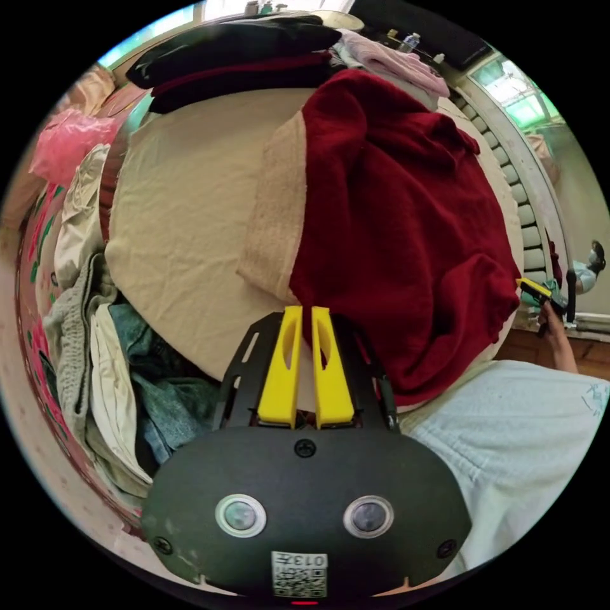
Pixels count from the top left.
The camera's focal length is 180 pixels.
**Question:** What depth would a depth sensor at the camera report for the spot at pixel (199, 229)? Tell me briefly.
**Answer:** Close to 0.176 meters.

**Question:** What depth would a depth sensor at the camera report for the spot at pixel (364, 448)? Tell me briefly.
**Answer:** Close to 0.044 meters.

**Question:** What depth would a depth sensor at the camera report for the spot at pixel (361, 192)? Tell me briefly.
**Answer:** Close to 0.182 meters.

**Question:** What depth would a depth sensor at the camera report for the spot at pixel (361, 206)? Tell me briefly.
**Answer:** Close to 0.187 meters.

